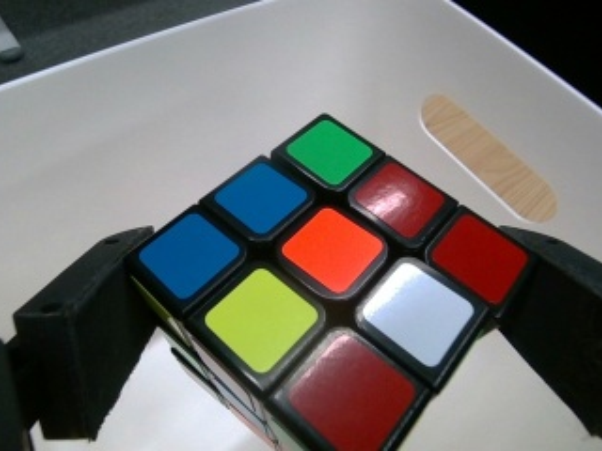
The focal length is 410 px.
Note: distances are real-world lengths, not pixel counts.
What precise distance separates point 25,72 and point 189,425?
1.344 m

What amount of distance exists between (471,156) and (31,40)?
1498 millimetres

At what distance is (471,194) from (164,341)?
0.623 feet

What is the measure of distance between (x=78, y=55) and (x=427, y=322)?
1.475 meters

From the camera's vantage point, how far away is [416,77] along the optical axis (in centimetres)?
21.3

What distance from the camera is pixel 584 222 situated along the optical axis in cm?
18.0

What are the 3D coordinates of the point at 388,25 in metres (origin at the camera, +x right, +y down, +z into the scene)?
(0.043, -0.099, 0.203)

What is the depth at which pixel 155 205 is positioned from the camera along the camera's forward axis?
21.0 centimetres

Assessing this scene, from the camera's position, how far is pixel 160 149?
0.606 ft

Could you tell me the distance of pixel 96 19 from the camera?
1.335 m

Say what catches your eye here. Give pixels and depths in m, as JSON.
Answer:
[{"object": "tub", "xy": [117, 123], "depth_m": 0.159}, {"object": "puzzle cube", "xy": [326, 282], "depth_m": 0.075}]

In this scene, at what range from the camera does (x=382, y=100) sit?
0.773ft

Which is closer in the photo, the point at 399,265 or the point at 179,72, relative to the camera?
the point at 399,265

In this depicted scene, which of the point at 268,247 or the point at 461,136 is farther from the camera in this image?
the point at 461,136

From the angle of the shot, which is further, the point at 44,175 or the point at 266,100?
the point at 266,100

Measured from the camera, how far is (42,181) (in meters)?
0.154

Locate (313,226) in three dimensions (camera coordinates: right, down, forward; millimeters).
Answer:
(2, 0, 81)

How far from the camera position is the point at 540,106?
0.569ft
